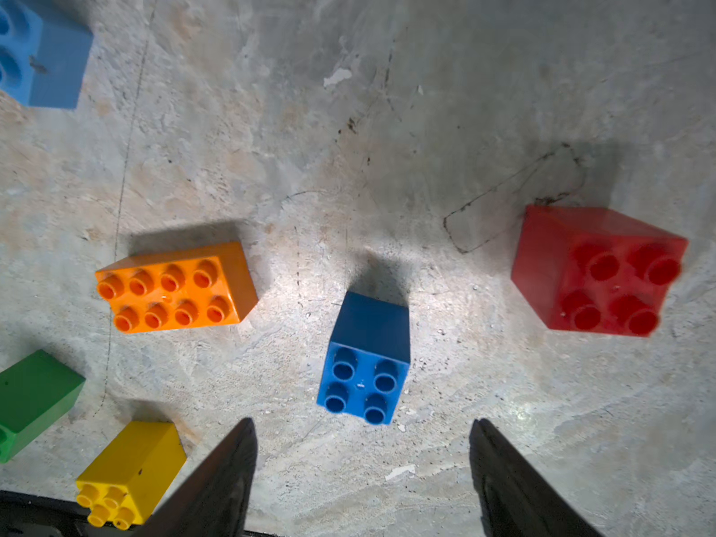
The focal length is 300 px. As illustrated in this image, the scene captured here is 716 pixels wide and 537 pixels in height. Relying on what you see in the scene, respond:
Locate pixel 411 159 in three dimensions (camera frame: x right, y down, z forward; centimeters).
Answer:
(2.2, -4.1, 12.3)

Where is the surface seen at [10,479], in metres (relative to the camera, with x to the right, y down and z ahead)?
(-0.279, 0.158, 0.247)

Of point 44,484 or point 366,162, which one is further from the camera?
point 44,484

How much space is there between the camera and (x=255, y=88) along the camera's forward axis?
0.120m

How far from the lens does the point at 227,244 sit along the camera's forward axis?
14.2cm

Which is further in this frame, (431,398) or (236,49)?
(431,398)

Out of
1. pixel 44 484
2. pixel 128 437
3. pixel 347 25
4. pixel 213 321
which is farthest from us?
pixel 44 484

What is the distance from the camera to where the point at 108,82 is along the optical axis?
12.6 cm

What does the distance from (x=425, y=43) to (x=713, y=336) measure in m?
0.173

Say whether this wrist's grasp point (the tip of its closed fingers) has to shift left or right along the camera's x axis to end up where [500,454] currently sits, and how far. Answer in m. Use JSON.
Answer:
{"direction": "right", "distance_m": 0.037}

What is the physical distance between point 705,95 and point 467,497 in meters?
0.217

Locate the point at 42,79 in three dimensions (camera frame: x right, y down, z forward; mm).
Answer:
(-118, -66, 113)

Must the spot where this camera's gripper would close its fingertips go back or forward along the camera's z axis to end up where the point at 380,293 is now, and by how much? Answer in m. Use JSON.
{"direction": "forward", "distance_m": 0.051}

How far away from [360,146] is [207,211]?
0.253 ft

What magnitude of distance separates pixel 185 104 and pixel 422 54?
0.097 meters

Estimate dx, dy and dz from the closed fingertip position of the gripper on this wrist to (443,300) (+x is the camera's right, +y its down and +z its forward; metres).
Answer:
(0.039, -0.035, 0.049)

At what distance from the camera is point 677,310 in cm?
13.3

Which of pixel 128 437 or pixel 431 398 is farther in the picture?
pixel 128 437

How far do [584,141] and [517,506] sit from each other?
0.116 meters

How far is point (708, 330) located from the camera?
0.134 metres

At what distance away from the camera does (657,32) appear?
0.325ft

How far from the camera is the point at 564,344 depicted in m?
0.145

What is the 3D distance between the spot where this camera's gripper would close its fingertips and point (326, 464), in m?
0.124

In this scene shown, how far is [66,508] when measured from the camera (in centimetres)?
25.2

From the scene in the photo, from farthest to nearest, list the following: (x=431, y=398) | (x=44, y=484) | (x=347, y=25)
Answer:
(x=44, y=484)
(x=431, y=398)
(x=347, y=25)

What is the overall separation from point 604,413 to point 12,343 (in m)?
0.345

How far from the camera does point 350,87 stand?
0.116m
